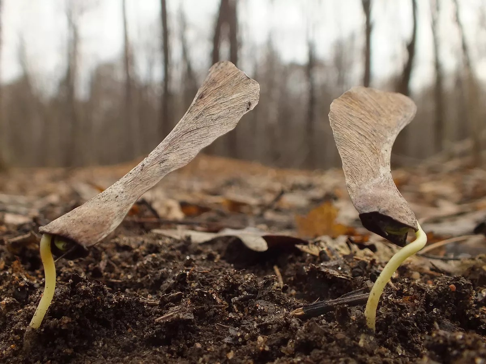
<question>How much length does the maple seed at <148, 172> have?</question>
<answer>5.2 cm</answer>
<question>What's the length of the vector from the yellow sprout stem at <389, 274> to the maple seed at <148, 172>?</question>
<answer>3.8 cm</answer>
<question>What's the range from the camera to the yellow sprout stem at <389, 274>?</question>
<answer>7.7 cm</answer>
